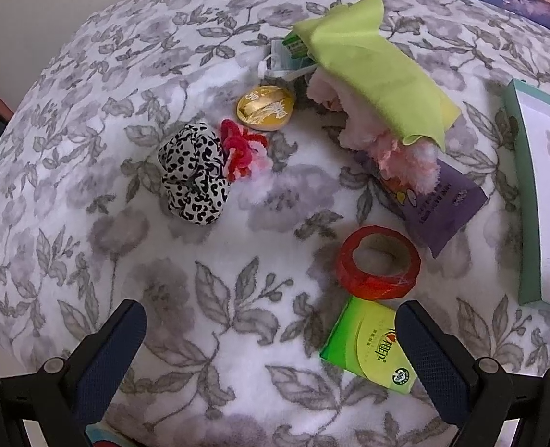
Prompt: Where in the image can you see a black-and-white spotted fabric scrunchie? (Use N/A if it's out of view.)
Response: (x=193, y=180)

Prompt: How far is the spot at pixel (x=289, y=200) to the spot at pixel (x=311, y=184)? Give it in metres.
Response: 0.022 meters

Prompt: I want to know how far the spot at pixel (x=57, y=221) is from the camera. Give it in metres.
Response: 0.261 meters

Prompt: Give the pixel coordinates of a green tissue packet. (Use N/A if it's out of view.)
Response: (x=369, y=352)

